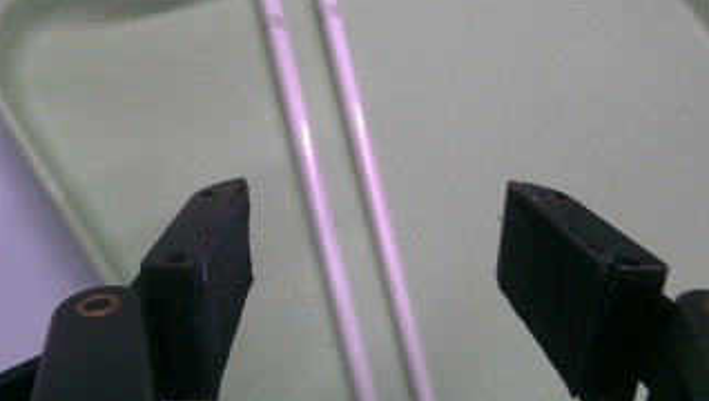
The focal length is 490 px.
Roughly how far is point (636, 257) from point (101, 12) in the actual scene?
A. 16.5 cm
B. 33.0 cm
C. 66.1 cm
A. 16.5 cm
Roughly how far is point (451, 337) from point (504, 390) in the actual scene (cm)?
2.6 cm
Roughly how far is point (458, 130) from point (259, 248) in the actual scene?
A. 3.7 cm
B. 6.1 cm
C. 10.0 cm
C. 10.0 cm
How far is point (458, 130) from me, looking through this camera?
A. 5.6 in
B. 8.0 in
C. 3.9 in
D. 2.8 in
B. 8.0 in
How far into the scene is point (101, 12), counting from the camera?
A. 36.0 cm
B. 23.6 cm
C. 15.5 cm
C. 15.5 cm
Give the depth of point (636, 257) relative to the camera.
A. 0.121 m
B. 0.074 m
B. 0.074 m
